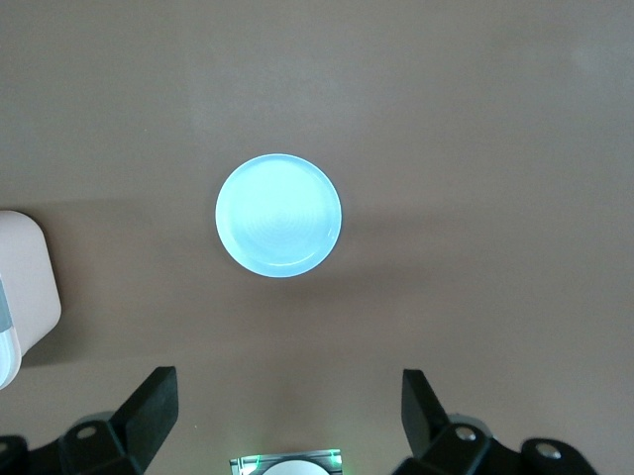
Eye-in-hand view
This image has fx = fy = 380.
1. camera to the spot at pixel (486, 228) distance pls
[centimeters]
59.8 centimeters or so.
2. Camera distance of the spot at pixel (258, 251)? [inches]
23.1 inches or so.
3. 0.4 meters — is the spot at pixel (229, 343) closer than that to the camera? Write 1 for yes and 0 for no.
0
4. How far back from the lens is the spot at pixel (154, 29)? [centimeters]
51.6 centimeters, roughly.
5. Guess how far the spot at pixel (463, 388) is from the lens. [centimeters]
It's roughly 66.3 centimeters from the lens.
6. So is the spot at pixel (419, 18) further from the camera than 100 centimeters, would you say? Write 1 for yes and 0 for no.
0
